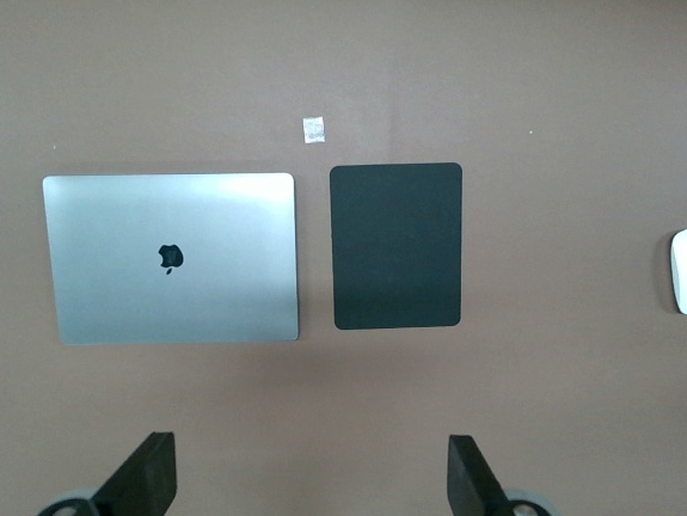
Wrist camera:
Question: How far are the surface at (x=252, y=24) and the surface at (x=181, y=449) from each other? Use millimetres. Format: JSON
Answer: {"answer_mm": 551}

Question: Quick one: depth of the surface at (x=57, y=336)? Use millimetres. Format: JSON
Answer: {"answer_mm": 593}

Question: Check whether the distance from the camera to the surface at (x=632, y=360) exceeds 300 mm. Format: JSON
Answer: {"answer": true}

Question: Between the surface at (x=632, y=360) and the surface at (x=44, y=204), what's the distance? Use millimetres. Format: JSON
Answer: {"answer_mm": 784}

Question: Estimate the distance between the camera and the surface at (x=44, y=204). Use millimetres. Format: JSON
Answer: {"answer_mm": 565}

